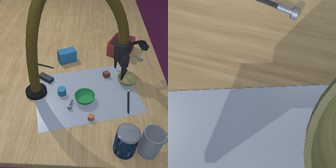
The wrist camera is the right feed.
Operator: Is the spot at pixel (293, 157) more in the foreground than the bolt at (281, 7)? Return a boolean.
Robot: False
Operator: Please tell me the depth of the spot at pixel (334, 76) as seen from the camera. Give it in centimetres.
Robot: 15 centimetres
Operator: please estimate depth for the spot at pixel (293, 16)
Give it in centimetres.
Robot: 13 centimetres
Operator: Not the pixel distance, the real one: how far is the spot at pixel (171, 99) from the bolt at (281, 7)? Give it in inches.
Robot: 3 inches
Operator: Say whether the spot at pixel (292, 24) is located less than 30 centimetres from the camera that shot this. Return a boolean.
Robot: True
